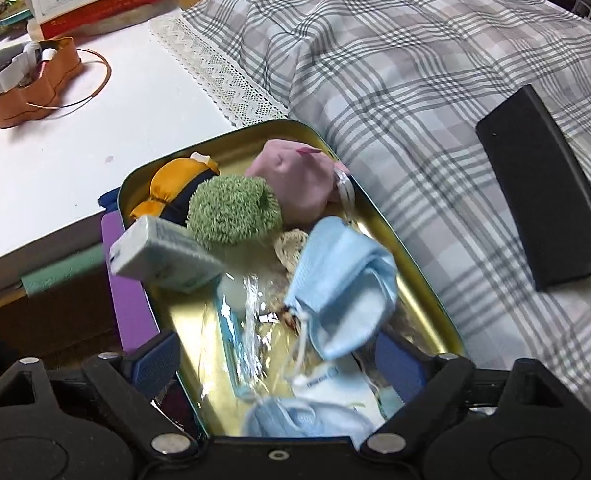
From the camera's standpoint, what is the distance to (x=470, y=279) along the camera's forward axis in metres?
0.257

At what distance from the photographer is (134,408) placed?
6.8 centimetres

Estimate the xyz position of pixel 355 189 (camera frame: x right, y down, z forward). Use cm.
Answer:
(5.3, -4.5, 32.3)

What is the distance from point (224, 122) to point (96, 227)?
7.59 inches

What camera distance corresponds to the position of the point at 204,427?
0.722 feet

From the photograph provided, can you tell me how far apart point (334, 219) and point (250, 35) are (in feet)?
1.100

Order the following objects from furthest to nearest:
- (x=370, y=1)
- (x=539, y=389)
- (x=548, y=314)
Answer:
(x=370, y=1)
(x=548, y=314)
(x=539, y=389)

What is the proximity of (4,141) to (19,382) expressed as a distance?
517mm

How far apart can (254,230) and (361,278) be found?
76 mm

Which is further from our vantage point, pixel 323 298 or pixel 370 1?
pixel 370 1

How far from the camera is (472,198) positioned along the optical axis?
0.265 meters

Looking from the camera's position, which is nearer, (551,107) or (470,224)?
(470,224)

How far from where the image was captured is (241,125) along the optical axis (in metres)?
0.403

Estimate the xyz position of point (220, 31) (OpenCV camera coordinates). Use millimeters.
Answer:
(-111, -321, 486)

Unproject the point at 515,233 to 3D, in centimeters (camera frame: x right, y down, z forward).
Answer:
(17.6, -0.6, 25.4)

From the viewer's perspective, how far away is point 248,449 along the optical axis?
5.9cm

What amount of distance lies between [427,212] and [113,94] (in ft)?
1.439

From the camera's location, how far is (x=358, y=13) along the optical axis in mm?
401

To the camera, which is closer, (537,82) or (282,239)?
(282,239)

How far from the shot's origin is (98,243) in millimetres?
373

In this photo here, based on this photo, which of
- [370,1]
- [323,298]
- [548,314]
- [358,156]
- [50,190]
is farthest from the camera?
[370,1]

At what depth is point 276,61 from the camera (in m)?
0.397

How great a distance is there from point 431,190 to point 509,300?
11.0cm
